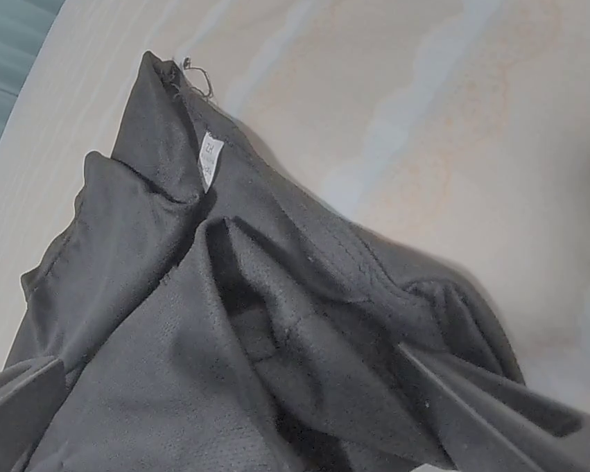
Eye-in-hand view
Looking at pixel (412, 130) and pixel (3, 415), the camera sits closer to pixel (3, 415).
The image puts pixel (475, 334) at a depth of three inches.
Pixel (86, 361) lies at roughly seven inches from the camera.
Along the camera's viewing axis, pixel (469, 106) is four inches out.
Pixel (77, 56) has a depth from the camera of seventeen inches.
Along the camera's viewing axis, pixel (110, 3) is fifteen inches out.
